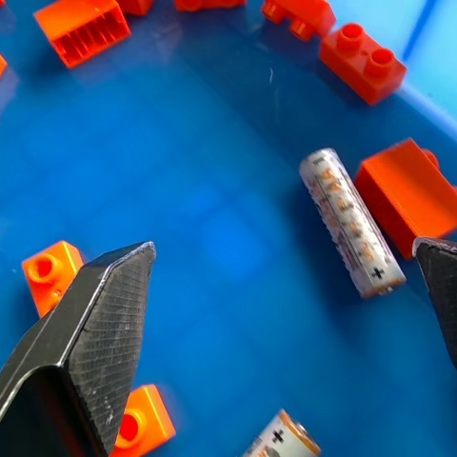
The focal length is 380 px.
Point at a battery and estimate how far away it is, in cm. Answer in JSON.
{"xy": [375, 271], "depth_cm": 11.2}
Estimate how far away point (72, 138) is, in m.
0.15
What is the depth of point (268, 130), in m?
0.14
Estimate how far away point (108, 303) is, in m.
0.07
